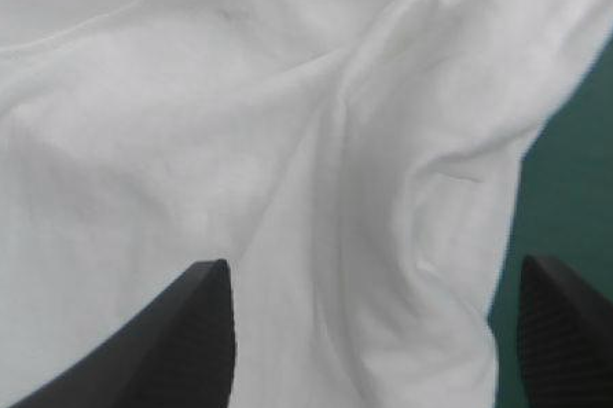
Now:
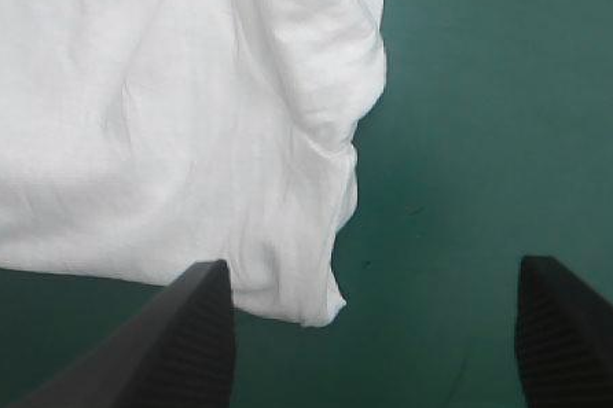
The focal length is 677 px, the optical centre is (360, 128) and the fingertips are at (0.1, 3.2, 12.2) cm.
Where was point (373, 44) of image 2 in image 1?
[482, 359]
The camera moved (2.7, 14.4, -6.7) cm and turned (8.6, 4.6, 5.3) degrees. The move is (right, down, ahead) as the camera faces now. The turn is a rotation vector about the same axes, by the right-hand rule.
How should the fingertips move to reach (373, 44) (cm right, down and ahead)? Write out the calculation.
In image 1: (482, 359)
Lens distortion: small
Without the rotation = (482, 359) rotated by (-8.6, -4.6, -5.3) degrees = (459, 465)
Disparity in y = 465 − 44 = 421 px
Pixels from centre = 465 − 128 = 337 px
Depth = (focal length × move down − pixels from centre × move ahead) / disparity = (677 × 14.4 − 337 × (-6.7)) / 421 = (9748.8 − (-2257.9)) / 421 = 12006.7 / 421 = 28.5 cm
Right of the camera = (x − centre x) × depth / focal length = (373 − 360) × 28.5 / 677 = 0.5 cm
Down from the camera = (y − centre y) × depth / focal length = (44 − 128) × 28.5 / 677 = -3.5 cm
From the fingertips = (right, down, depth) − fingertips = (0.5, -3.5, 28.5) − (0.1, 3.2, 12.2) = (0.4, -6.7, 16.3) cm
Between the fingers? no
